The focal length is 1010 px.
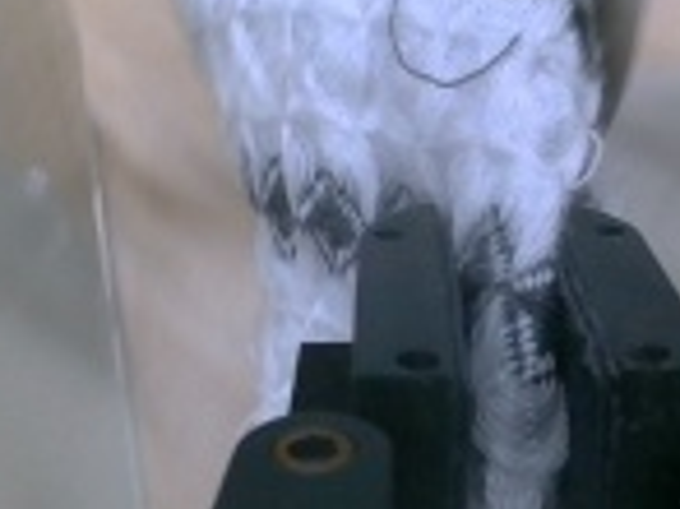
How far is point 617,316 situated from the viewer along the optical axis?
0.08 m

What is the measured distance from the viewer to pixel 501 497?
0.09 metres

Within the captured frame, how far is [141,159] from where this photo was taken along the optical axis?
25.7 cm

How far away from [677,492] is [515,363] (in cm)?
2.1

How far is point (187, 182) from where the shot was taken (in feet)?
0.83

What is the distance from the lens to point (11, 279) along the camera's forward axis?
0.24 m

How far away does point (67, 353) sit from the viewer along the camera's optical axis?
0.755 feet

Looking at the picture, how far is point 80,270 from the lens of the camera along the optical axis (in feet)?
0.79

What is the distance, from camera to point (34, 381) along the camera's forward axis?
0.745 ft

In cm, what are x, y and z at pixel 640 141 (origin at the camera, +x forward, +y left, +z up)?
(25.8, -7.9, 3.0)

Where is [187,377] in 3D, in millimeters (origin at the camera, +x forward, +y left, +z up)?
(227, 33, -27)

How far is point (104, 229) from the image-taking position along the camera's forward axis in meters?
0.25

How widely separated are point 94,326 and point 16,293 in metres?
0.02

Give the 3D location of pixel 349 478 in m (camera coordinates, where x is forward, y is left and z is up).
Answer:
(0.067, -0.001, -0.015)

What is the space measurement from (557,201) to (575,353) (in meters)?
0.02

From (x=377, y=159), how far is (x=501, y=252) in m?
0.03
